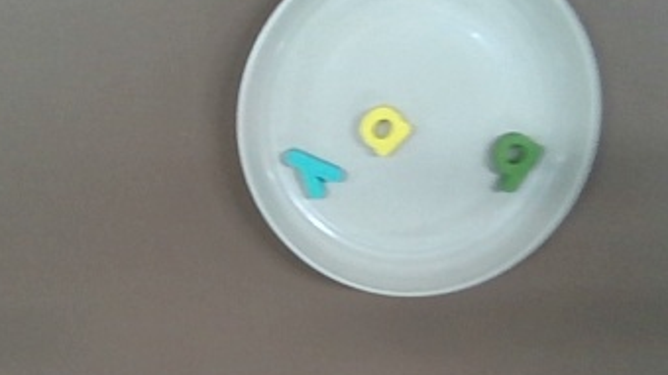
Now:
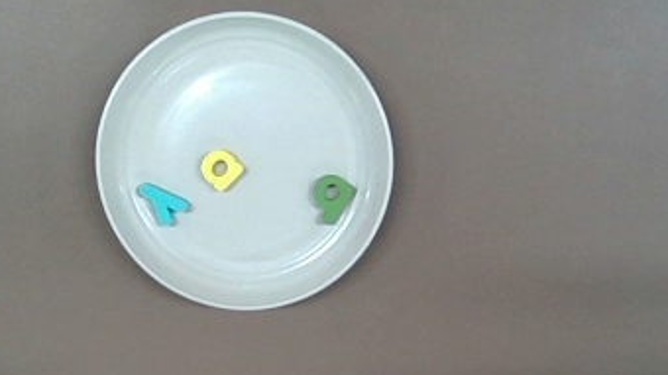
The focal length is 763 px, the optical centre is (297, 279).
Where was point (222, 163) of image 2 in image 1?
[386, 123]
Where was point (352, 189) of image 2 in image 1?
[540, 150]
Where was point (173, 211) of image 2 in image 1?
[324, 180]
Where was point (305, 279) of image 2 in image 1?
[482, 258]
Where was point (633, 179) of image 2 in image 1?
out of view
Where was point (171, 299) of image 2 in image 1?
[319, 282]
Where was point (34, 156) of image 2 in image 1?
[156, 119]
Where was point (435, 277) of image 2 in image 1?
[628, 249]
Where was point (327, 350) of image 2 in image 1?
[497, 335]
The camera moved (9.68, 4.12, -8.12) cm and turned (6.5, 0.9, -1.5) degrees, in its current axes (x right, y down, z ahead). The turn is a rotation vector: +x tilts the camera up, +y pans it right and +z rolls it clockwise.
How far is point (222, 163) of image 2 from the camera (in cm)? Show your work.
In image 1: (386, 123)
Lens distortion: small
Corrected for the turn = (386, 123) rotated by (-6.5, -0.9, 1.5) degrees = (375, 214)
Shift in x = 375 - 222 = 153 px
Pixels from centre = 375 - 297 = 78 px
Depth = (focal length * move right - pixels from centre * move ahead) / shift = (763 * 9.68 - 78 * (-8.12)) / 153 = (7385.84 - (-633.36)) / 153 = 8019.2 / 153 = 52.4 cm
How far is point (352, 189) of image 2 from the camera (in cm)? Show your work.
In image 1: (540, 150)
Lens distortion: small
Corrected for the turn = (540, 150) rotated by (-6.5, -0.9, 1.5) degrees = (526, 244)
Shift in x = 526 - 352 = 174 px
Pixels from centre = 526 - 297 = 229 px
Depth = (focal length * move right - pixels from centre * move ahead) / shift = (763 * 9.68 - 229 * (-8.12)) / 174 = (7385.84 - (-1859.48)) / 174 = 9245.32 / 174 = 53.1 cm
